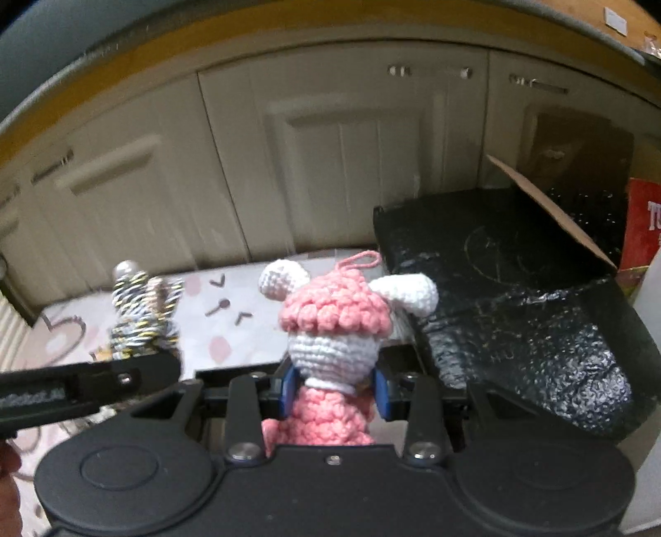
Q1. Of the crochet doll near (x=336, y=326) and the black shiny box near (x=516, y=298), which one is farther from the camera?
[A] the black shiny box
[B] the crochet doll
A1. A

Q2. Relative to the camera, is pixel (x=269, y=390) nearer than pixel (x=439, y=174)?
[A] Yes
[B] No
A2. A

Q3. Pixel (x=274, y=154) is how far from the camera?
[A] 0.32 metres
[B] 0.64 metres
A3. A

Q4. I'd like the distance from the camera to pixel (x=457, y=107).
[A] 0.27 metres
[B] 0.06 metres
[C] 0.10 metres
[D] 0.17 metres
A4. A

